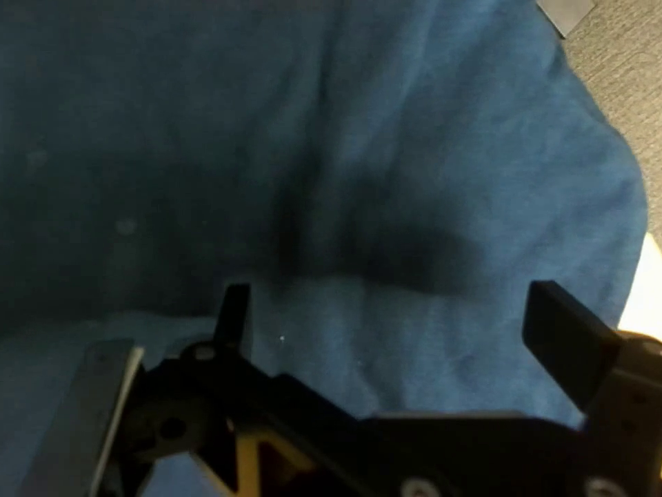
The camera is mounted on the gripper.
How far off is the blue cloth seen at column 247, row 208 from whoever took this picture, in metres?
0.161
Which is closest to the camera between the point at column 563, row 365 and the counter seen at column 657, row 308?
point at column 563, row 365
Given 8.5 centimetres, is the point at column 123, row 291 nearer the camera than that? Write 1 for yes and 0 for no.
0
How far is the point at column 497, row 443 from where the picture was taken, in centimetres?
9.1
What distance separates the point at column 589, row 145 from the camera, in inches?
6.8
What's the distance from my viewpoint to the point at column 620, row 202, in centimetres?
18.2
